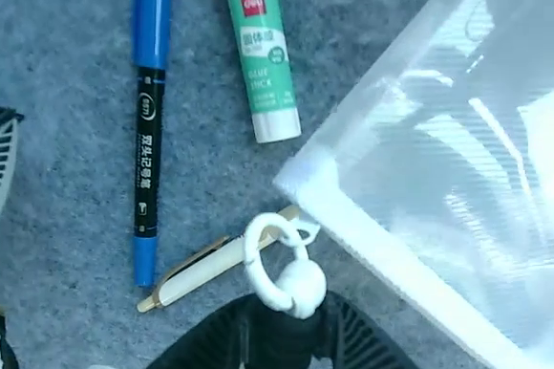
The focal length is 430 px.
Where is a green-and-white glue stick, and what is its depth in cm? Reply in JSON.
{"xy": [263, 68], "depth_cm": 17.2}
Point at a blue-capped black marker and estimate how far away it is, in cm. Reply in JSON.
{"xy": [148, 134], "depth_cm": 18.4}
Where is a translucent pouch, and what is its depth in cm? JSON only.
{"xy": [471, 182], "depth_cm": 19.9}
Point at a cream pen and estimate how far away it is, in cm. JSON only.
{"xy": [208, 271], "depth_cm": 20.5}
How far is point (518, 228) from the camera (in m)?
0.21
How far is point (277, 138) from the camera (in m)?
0.18
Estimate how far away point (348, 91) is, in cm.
18.7
